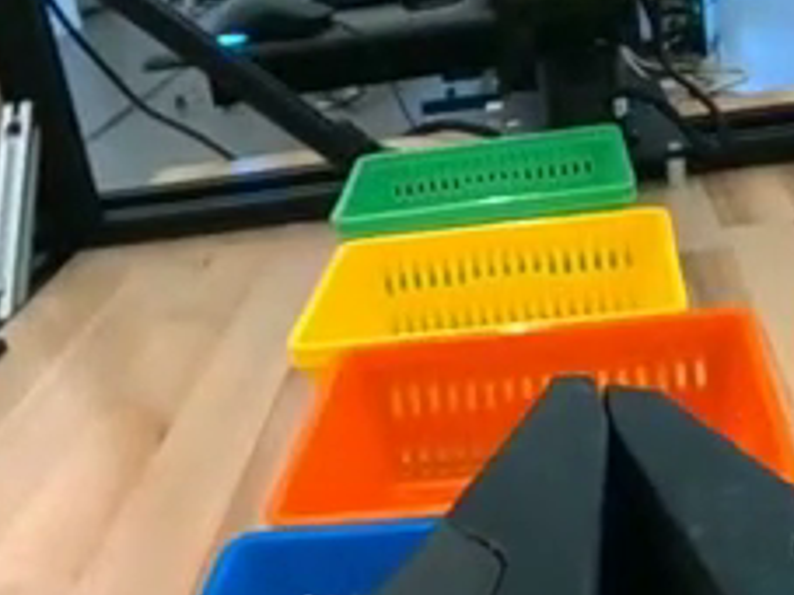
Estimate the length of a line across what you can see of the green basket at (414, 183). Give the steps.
Physical size ≈ 15.3 cm
Edge pixels: (341, 200), (629, 164)
Size in the image = √((629 − 341)² + (200 − 164)²) = 290 px
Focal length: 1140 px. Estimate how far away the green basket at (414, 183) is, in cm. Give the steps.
Depth = focal length × physical size ÷ size in the image = 1140 × 15.3 ÷ 290 = 60.1 cm
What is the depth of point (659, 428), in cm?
9.4
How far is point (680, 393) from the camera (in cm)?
42.8
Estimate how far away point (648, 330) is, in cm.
42.3
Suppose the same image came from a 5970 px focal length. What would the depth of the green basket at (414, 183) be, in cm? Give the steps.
Depth = focal length × physical size ÷ size in the image = 5970 × 15.3 ÷ 290 = 315.0 cm
